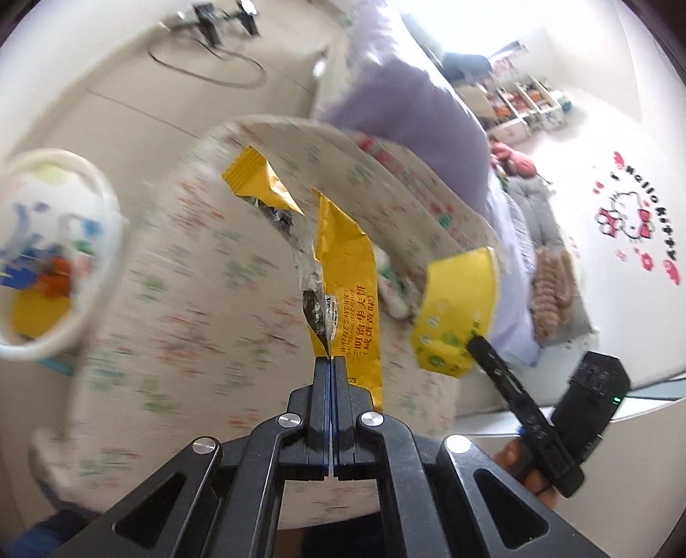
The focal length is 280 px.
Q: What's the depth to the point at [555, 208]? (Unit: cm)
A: 194.2 centimetres.
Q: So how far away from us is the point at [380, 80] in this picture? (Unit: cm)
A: 26.7 centimetres.
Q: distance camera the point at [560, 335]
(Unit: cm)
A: 148.2 centimetres.
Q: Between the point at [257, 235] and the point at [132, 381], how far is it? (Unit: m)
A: 0.183 metres.
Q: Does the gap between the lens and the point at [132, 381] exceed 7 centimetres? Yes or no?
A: Yes.
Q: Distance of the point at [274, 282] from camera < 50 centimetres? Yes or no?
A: Yes.
